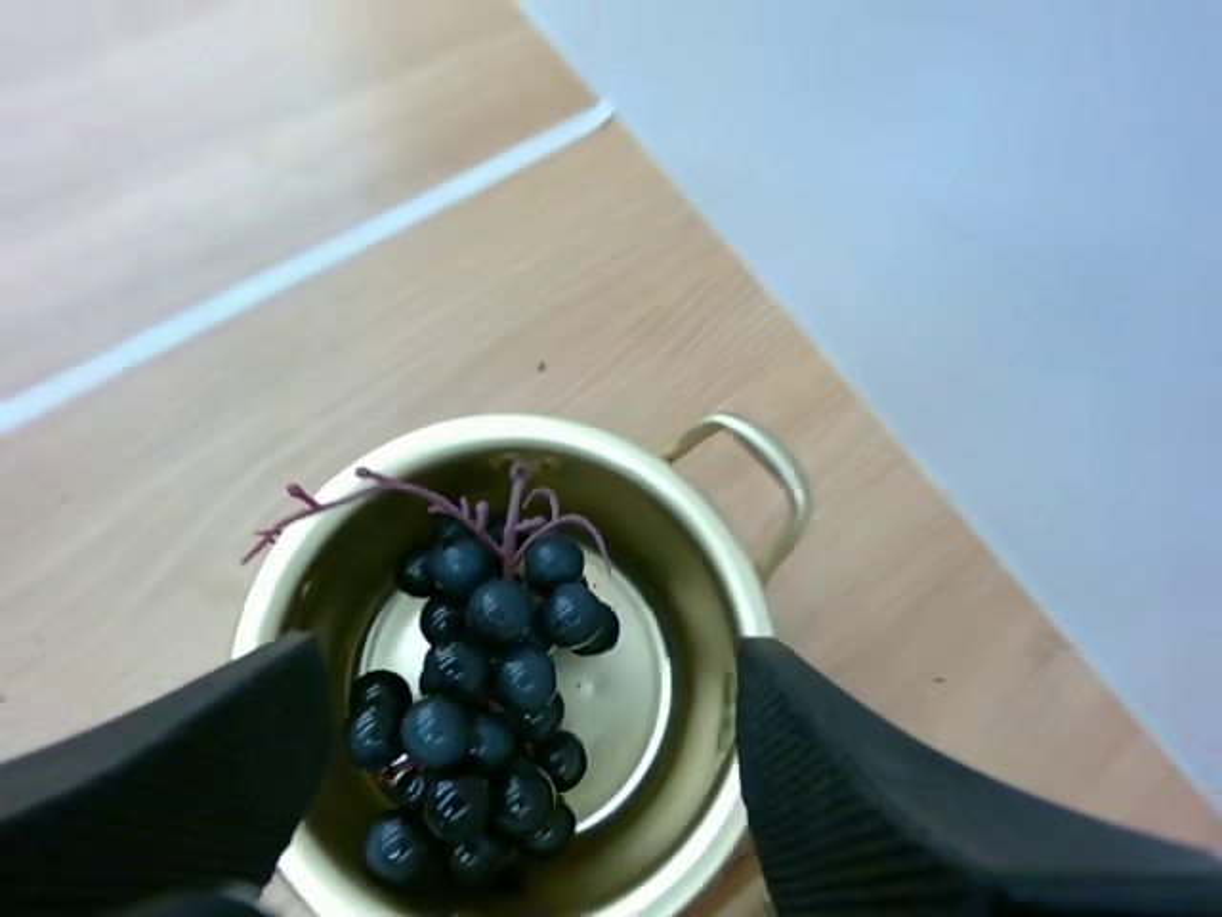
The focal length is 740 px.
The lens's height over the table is 305 mm.
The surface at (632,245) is 0 mm above the table.
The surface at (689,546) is 64 mm above the table.
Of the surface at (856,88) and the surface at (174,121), the surface at (856,88) is higher.
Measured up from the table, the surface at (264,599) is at 71 mm.
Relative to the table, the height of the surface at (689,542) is 66 mm.
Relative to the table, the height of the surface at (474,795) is 67 mm.
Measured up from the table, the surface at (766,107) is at 83 mm.
